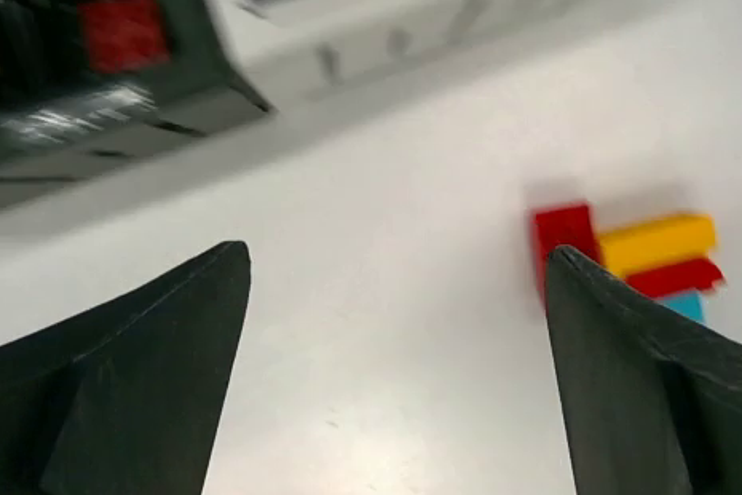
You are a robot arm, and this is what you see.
Operator: If the gripper's shell got scuffed by the red brick @ column 123, row 31, which side, left or right in the camera's view, would the scuff most likely be on?
Robot: left
Operator: With x growing to the right, is centre_x minus the red brick @ column 123, row 31's x greater than zero?
Robot: yes
